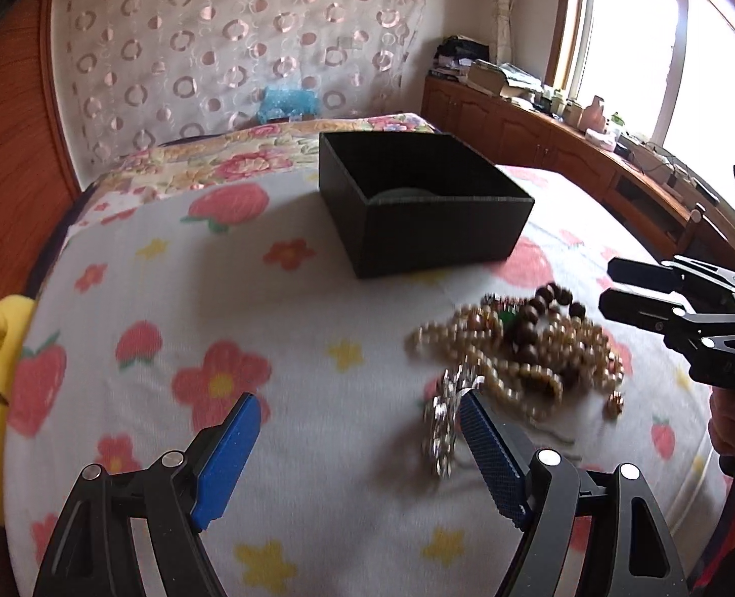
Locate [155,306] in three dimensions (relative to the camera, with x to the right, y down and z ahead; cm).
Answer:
(-13.7, 0.4, 16.8)

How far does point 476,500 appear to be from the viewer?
11.2 cm

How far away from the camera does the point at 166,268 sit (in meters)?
0.192

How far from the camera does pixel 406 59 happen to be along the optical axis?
165.7 cm

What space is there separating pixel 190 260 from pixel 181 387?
0.104 metres

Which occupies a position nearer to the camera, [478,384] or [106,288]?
[478,384]

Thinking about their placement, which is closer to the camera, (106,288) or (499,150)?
(106,288)

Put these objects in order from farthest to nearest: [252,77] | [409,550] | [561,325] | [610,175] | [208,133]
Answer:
[208,133], [252,77], [610,175], [561,325], [409,550]

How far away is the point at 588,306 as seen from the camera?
205mm

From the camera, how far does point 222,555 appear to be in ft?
0.277

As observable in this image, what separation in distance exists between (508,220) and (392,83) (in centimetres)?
211.6

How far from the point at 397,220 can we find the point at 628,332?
8.40 inches

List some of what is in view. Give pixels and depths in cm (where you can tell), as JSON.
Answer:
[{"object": "open black box", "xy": [423, 213], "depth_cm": 17.0}, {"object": "flowered bedspread", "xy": [310, 324], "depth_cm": 17.1}, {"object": "patterned curtain", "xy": [235, 55]}, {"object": "silvery chain", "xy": [442, 419]}, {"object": "cluttered wooden cabinet", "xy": [564, 132], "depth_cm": 106.4}]

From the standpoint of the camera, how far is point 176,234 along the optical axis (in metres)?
0.220

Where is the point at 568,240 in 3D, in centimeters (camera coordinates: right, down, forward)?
(20.6, -6.2, 26.8)

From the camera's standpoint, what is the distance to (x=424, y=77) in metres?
1.812

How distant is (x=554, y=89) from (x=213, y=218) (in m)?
2.032

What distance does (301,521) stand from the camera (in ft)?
0.333
